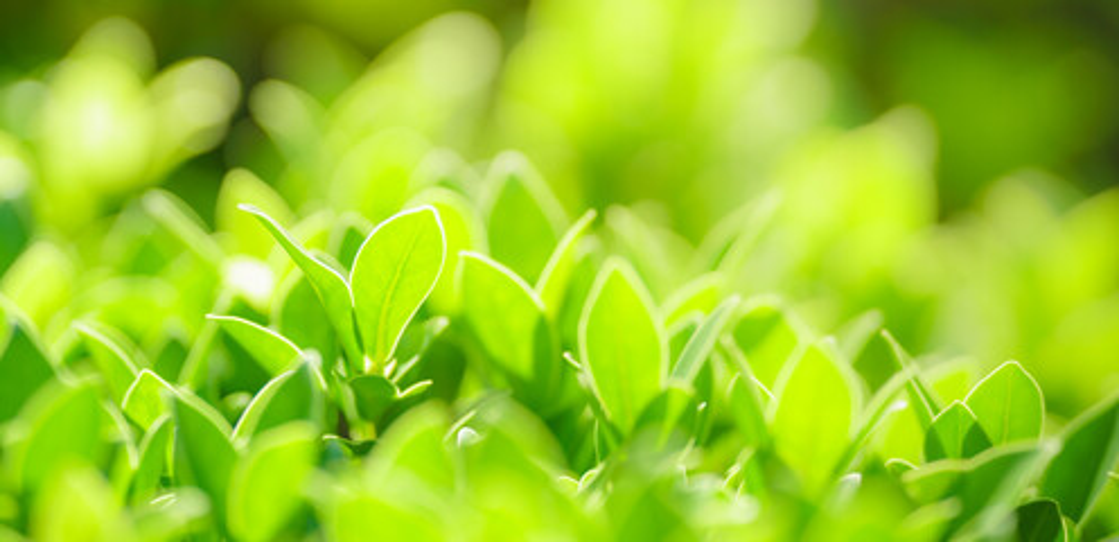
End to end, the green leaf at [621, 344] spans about 2.8 cm.
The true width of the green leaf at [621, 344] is 1.4 cm.
